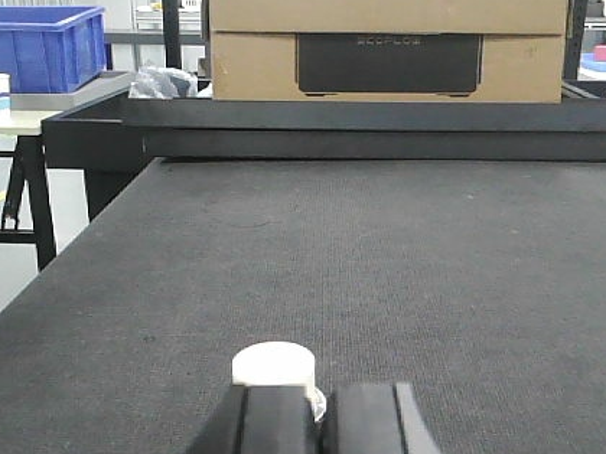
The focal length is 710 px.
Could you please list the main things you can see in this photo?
I can see a dark flat surface, a small round-topped object near the gripper, a large box, a plastic bin, some crumpled clear plastic and part of a table.
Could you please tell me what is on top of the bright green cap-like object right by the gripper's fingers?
Nothing, and it's white, not green.
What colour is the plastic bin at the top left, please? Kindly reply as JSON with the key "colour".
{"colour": "blue"}
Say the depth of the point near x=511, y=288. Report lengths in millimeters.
About 555 mm
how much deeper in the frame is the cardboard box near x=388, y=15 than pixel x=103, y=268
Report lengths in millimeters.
About 283 mm
